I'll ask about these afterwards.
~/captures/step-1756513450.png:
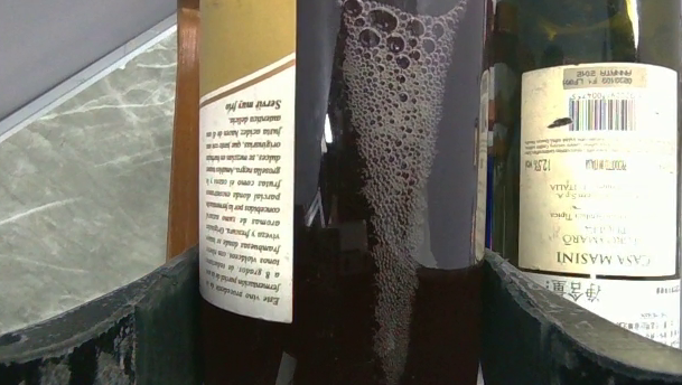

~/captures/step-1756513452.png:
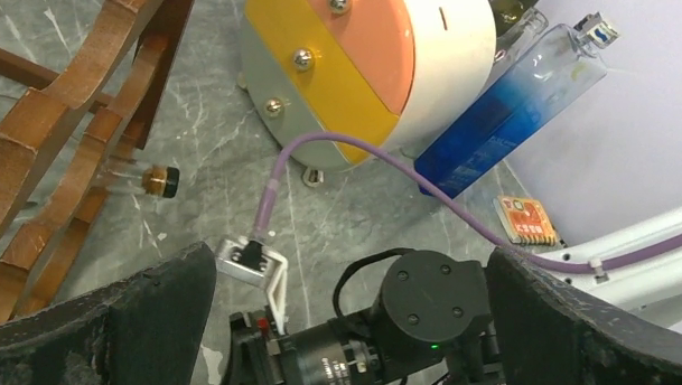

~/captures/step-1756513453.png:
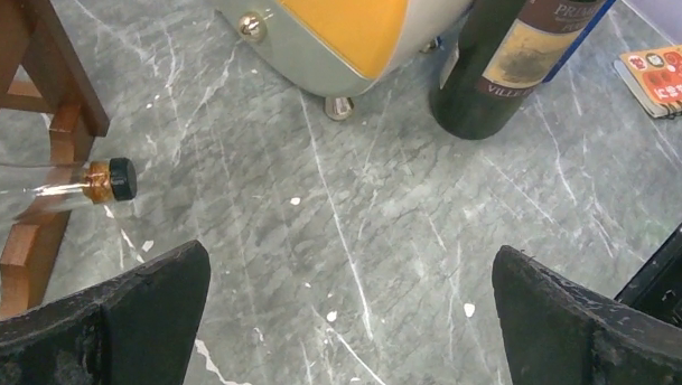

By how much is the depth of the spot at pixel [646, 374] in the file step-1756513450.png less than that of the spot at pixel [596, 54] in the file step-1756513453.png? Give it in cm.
46.0 cm
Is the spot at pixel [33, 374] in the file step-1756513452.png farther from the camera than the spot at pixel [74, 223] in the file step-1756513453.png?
Nope
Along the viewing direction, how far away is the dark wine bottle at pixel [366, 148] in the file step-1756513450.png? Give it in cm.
9.9 cm
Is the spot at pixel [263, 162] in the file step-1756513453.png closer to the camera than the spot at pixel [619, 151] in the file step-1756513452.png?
Yep
